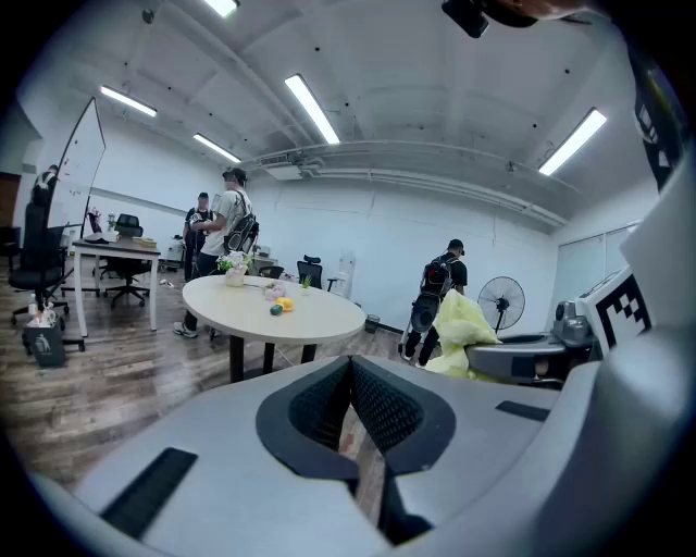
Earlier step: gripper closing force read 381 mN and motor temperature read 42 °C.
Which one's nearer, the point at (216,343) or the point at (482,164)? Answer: Pretty sure it's the point at (216,343).
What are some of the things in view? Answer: Round table, flowers, office chairs, whiteboard, fan, trash bin, people
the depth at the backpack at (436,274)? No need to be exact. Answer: That's 192 cm.
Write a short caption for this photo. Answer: Gripper view of a workroom with people
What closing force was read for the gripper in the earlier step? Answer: The gripper closing force was 381 mN.
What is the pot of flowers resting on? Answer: The pot of flowers is on the round table.
